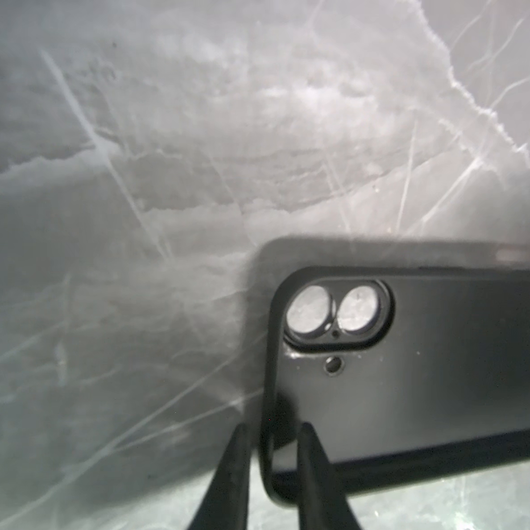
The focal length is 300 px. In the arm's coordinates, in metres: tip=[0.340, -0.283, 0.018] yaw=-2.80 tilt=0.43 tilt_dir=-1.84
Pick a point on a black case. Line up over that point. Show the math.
Black case: pixel (464, 389)
Spot straight below the gripper: (272, 443)
Error right in the image ≈ 0.081 m
Error up in the image ≈ 0.003 m
Image right, in the arm's axes = (cos(yaw), sin(yaw)) = (cos(-2.80), sin(-2.80)) = (-0.942, -0.335)
Image up, in the arm's axes = (-sin(yaw), cos(yaw)) = (0.335, -0.942)
Move = error right * image right + error up * image up = 0.081 * (-0.942, -0.335) + 0.003 * (0.335, -0.942) = (-0.075, -0.030) m
Goal = tip + move = (0.340, -0.283) + (-0.075, -0.030) = (0.265, -0.313) m
Distance to move = sqrt((-0.075)^2 + (-0.030)^2) = 0.081 m
Lined up already (within 0.02 m)? 0.081 >= 0.02, so no
